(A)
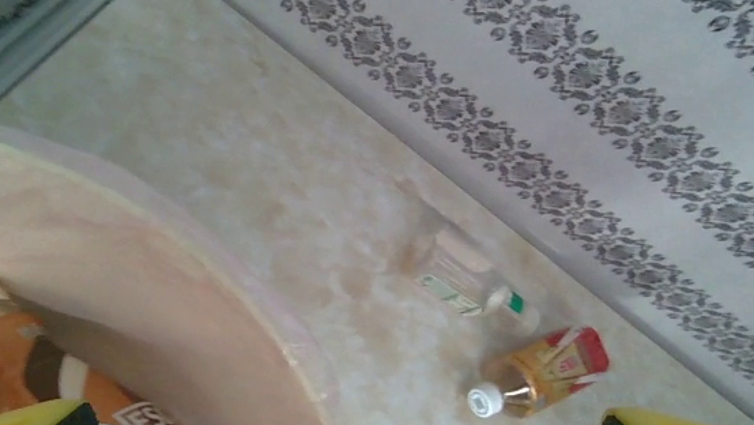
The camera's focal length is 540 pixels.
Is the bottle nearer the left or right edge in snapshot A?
right
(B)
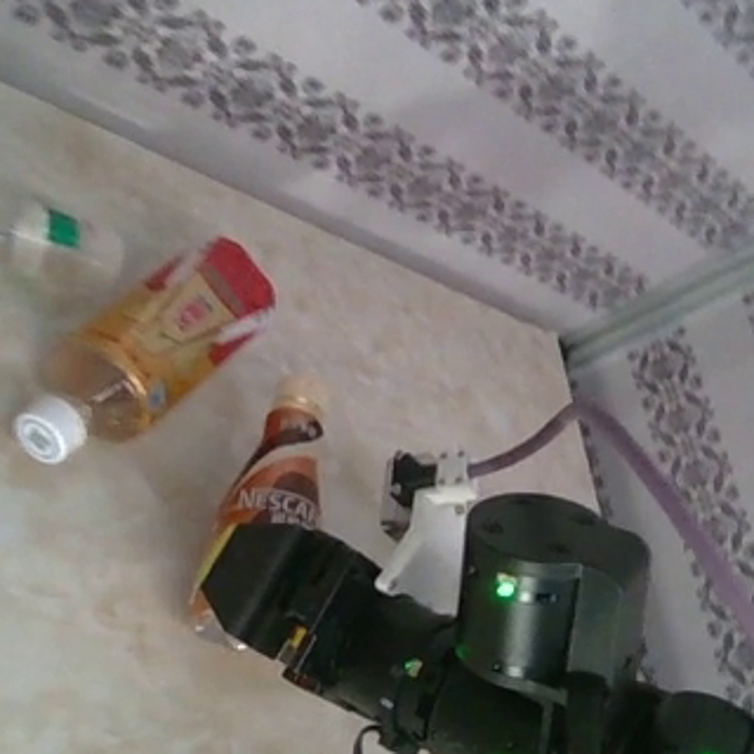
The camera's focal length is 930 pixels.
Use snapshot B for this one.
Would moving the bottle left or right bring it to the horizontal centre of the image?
right
